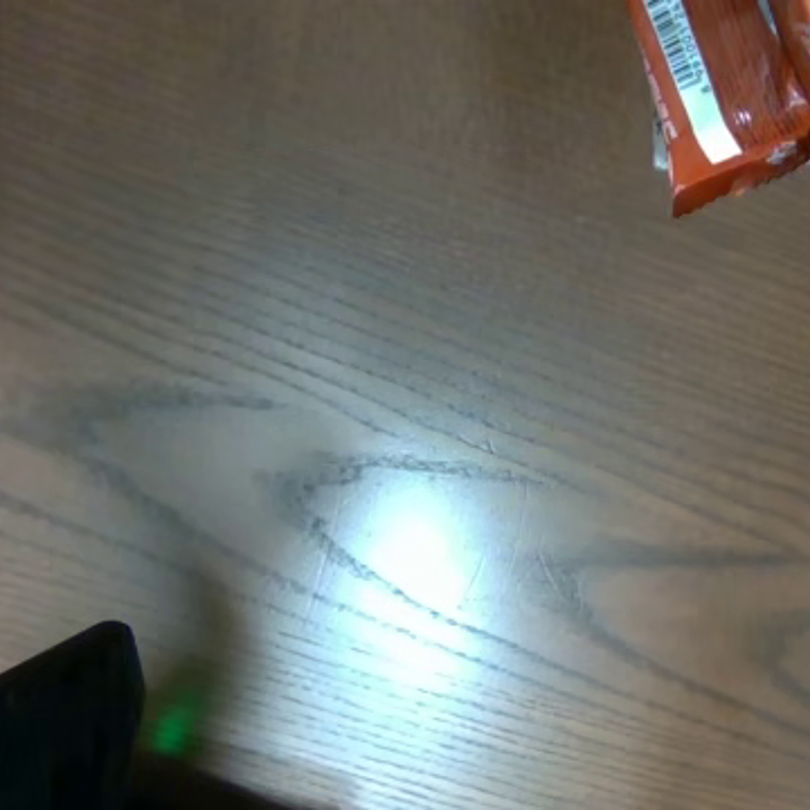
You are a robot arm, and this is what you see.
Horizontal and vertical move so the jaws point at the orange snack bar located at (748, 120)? 7.0 cm right and 5.5 cm up
